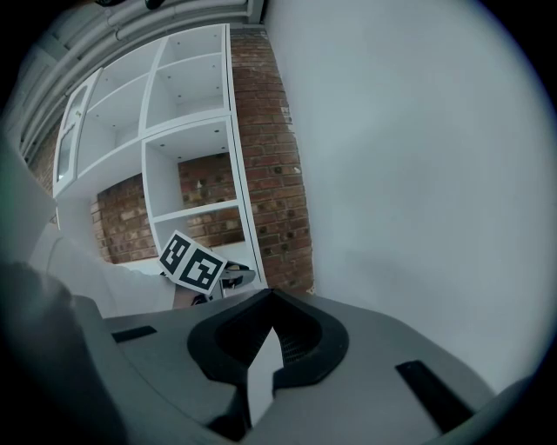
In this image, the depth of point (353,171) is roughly 14.1 inches.
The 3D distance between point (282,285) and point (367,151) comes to 30.8 inches.
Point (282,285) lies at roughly 30.1 inches from the camera.
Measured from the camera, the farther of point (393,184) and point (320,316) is point (393,184).
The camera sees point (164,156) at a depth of 14.1 inches.
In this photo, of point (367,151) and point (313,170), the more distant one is point (313,170).
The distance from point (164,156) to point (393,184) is 28.1 inches.
